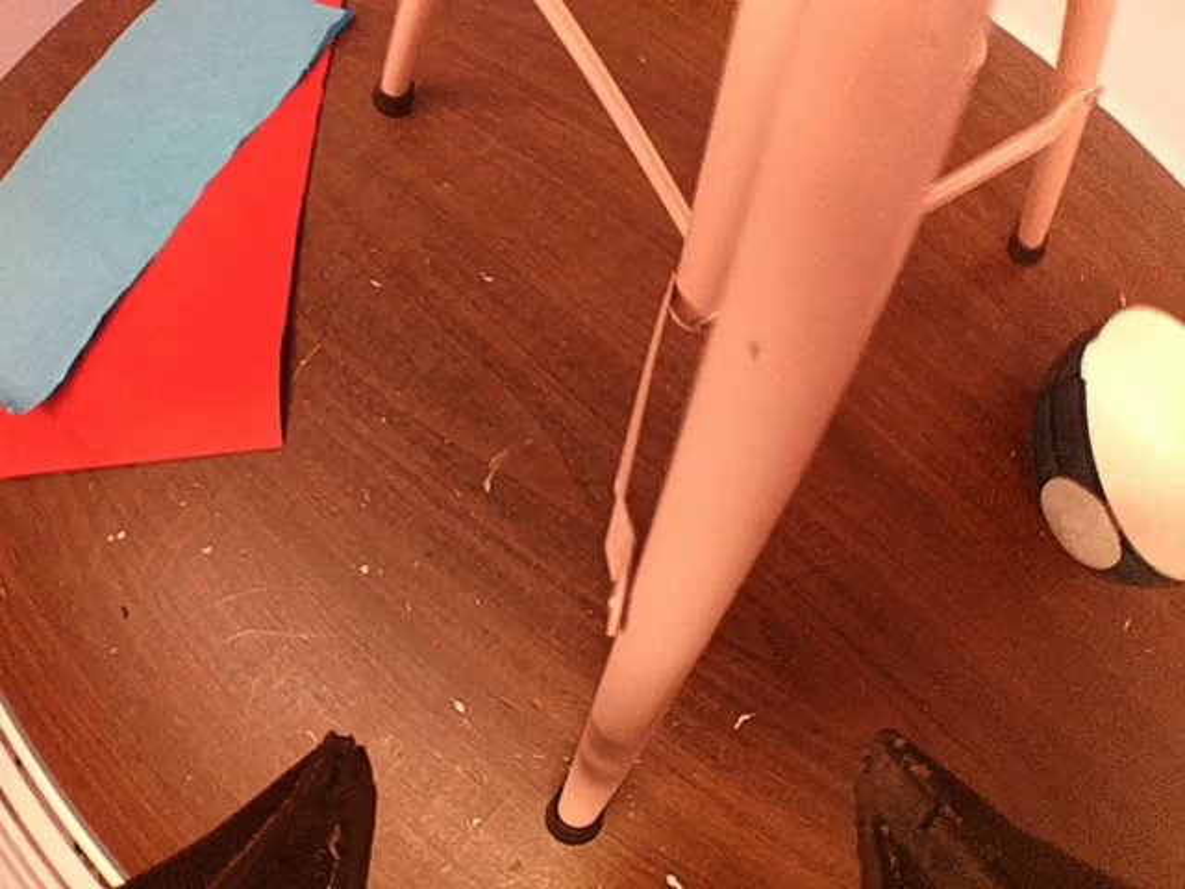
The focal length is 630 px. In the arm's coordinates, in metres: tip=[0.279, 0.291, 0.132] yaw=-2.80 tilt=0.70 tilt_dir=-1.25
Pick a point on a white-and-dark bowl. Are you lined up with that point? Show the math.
White-and-dark bowl: at (1121, 445)
Where the gripper would land if lowered vertically: (610, 749)
Gap right in the picture ≈ 0.185 m
Gap up in the picture ≈ 0.070 m
Picture right, in the arm's axes = (cos(yaw), sin(yaw)) = (cos(-2.80), sin(-2.80)) = (-0.942, -0.335)
Picture up, in the arm's axes = (-sin(yaw), cos(yaw)) = (0.335, -0.942)
Move = gap right * picture right + gap up * picture up = 0.185 * (-0.942, -0.335) + 0.070 * (0.335, -0.942) = (-0.151, -0.128) m
Target = tip + move = (0.279, 0.291) + (-0.151, -0.128) = (0.128, 0.163) m
Distance to move = sqrt((-0.151)^2 + (-0.128)^2) = 0.198 m
Lined up (within 0.02 m)? 0.198 >= 0.02, so no
